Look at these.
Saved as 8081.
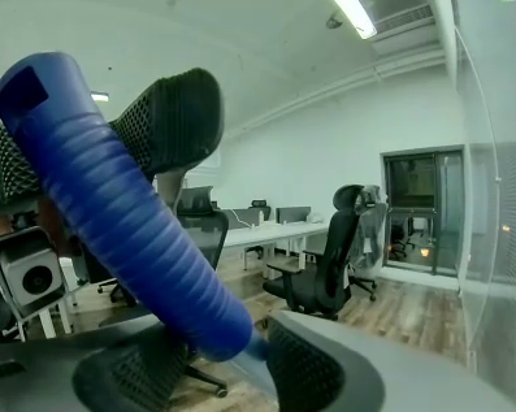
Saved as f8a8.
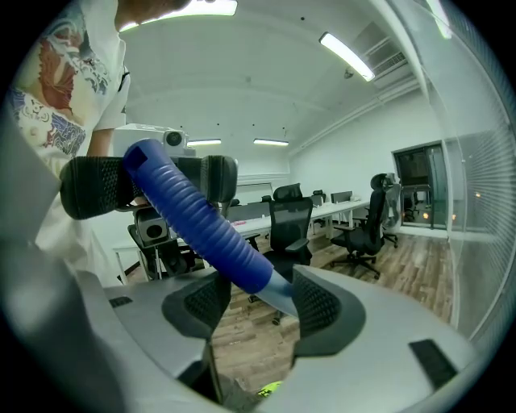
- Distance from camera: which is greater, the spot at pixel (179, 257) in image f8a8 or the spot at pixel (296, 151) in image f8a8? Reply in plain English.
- I'd go with the spot at pixel (296, 151) in image f8a8.
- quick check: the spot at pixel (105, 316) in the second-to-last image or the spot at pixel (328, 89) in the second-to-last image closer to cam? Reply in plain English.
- the spot at pixel (105, 316) in the second-to-last image
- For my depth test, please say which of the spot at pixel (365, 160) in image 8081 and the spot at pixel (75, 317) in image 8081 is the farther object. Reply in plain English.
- The more distant is the spot at pixel (365, 160) in image 8081.
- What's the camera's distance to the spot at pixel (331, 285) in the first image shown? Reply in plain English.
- Its depth is about 1.42 m.
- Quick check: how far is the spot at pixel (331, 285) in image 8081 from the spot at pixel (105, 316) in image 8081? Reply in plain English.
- Best guess: 2.40 m.
